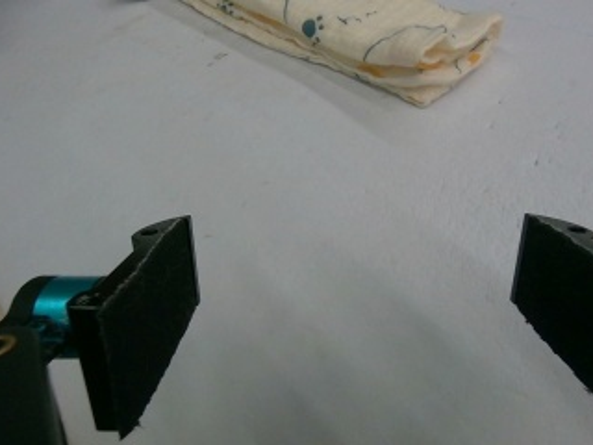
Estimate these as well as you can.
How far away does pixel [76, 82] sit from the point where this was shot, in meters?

0.256 m.

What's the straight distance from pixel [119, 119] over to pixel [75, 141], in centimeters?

2.6 cm.

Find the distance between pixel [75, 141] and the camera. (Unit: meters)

0.219 m.

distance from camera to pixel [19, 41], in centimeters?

30.2 cm.

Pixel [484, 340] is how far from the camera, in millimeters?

124 mm.

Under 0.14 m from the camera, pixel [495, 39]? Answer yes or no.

No.

